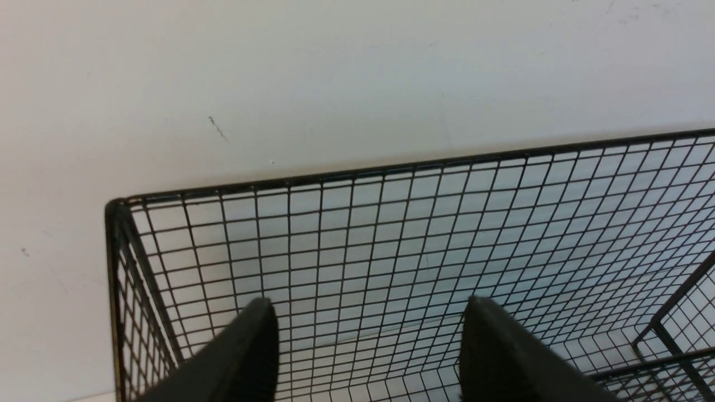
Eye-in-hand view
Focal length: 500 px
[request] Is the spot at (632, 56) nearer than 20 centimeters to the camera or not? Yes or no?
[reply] no
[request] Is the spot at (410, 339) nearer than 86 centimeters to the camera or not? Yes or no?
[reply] yes
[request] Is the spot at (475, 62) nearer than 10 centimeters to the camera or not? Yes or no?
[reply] no
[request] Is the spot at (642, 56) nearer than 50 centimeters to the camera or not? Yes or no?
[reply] yes
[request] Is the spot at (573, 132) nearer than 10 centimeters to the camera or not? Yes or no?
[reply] no
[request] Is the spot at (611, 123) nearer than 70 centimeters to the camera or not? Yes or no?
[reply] yes
